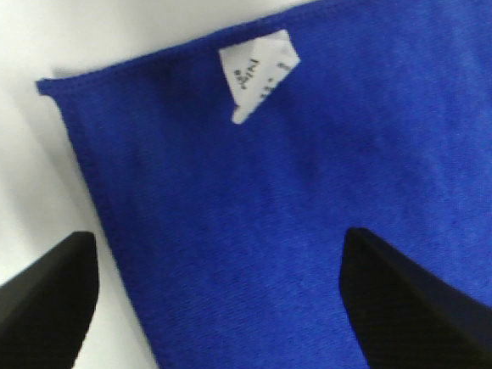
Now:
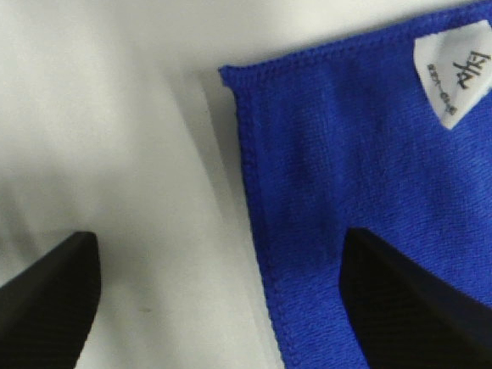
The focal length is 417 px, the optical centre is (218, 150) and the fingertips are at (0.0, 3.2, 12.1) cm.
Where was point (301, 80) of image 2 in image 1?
[125, 87]
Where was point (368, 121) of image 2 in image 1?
[193, 120]
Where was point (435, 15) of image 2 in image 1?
[234, 28]
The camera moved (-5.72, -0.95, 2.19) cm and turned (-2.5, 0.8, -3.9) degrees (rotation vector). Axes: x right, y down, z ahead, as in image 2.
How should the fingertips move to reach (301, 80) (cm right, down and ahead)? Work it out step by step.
In image 1: (125, 87)
Lens distortion: small
Without the rotation = (125, 87) rotated by (2.5, -0.8, 3.9) degrees = (123, 62)
Parallax in x = 123 - 301 = -178 px
Pixels from centre = 123 - 218 = -95 px
Depth = (focal length × move right - pixels from centre × move ahead) / parallax = (417 × (-5.72) - (-95) × 2.19) / (-178) = (-2385.24 - (-208.05)) / (-178) = -2177.19 / (-178) = 12.2 cm
Right of the camera = (x - centre x) × depth / focal length = (301 - 218) × 12.2 / 417 = 2.4 cm
Down from the camera = (y - centre y) × depth / focal length = (80 - 150) × 12.2 / 417 = -2.0 cm
Offset = (right, down, depth) - fingertips = (2.4, -2.0, 12.2) - (0.0, 3.2, 12.1) = (2.4, -5.2, 0.1) cm
Would closing now pinch that exact spot? no
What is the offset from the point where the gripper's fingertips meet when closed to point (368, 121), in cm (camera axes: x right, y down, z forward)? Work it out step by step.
In image 1: (193, 120)
Lens distortion: small
Without the rotation = (193, 120) rotated by (2.5, -0.8, 3.9) degrees = (190, 100)
Parallax in x = 190 - 368 = -178 px
Pixels from centre = 190 - 218 = -28 px
Depth = (focal length × move right - pixels from centre × move ahead) / parallax = (417 × (-5.72) - (-28) × 2.19) / (-178) = (-2385.24 - (-61.32)) / (-178) = -2323.92 / (-178) = 13.1 cm
Right of the camera = (x - centre x) × depth / focal length = (368 - 218) × 13.1 / 417 = 4.7 cm
Down from the camera = (y - centre y) × depth / focal length = (121 - 150) × 13.1 / 417 = -0.9 cm
Offset = (right, down, depth) - fingertips = (4.7, -0.9, 13.1) - (0.0, 3.2, 12.1) = (4.7, -4.1, 1.0) cm
Would closing now pinch that exact spot? no
